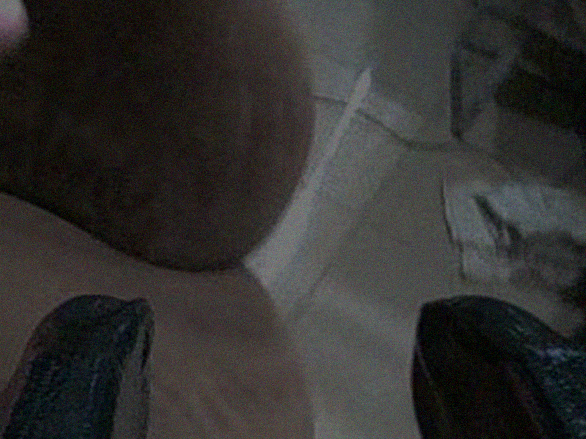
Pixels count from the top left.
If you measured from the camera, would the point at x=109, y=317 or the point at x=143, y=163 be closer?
point at x=109, y=317
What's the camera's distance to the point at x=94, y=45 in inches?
24.2
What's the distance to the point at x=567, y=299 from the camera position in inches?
57.6
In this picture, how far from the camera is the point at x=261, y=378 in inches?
24.8
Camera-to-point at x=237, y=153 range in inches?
24.9
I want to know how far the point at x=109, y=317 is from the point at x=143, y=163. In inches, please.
22.3
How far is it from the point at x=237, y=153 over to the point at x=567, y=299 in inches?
39.2
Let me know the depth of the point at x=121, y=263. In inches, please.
26.3
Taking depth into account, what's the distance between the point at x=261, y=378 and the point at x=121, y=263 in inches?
6.0
